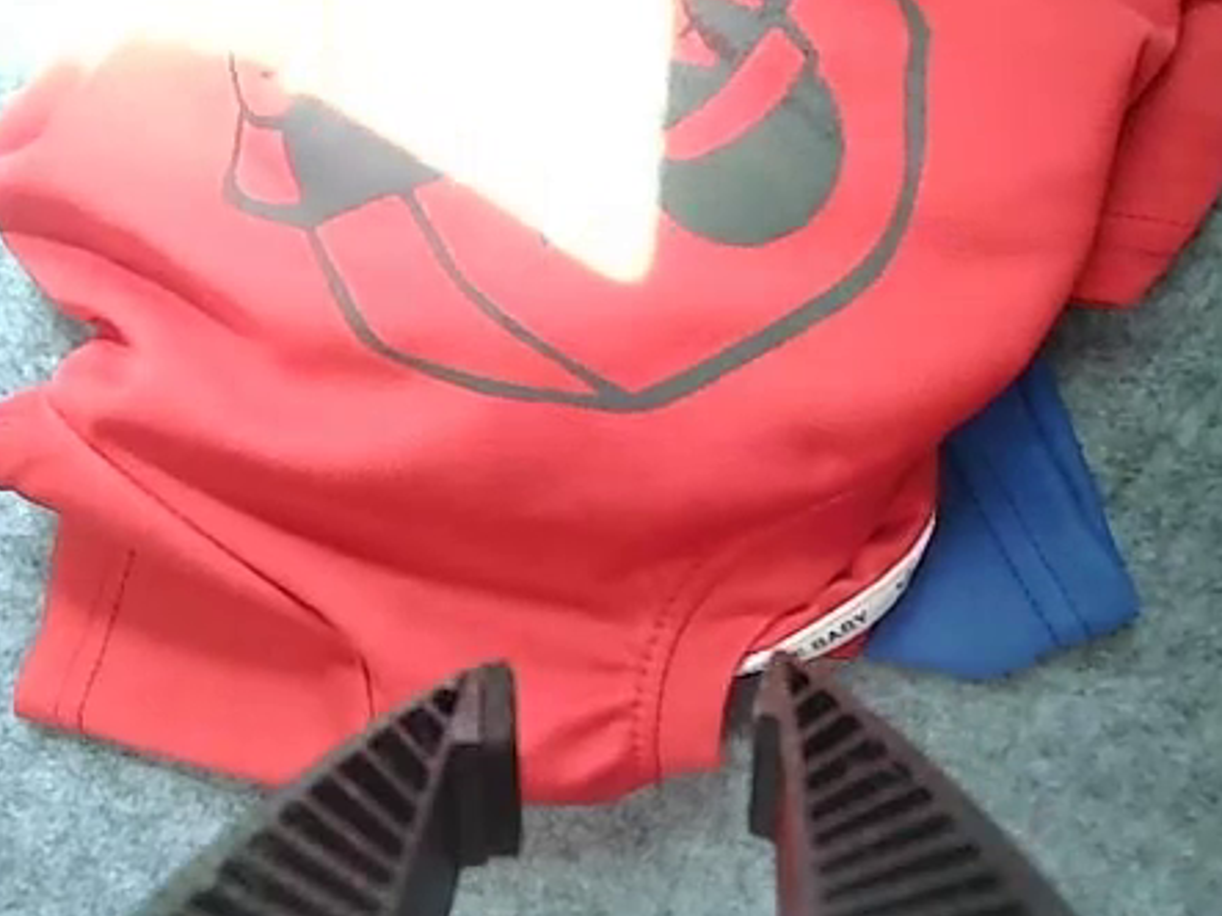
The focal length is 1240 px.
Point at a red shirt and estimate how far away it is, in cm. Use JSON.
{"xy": [536, 462], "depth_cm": 21.8}
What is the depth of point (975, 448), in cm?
25.5
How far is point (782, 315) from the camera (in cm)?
21.8
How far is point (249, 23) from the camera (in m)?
0.236
